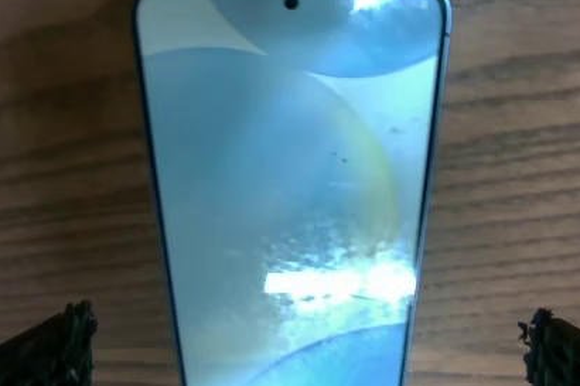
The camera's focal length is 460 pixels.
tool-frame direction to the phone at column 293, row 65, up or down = up
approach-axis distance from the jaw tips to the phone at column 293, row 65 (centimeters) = 4.3
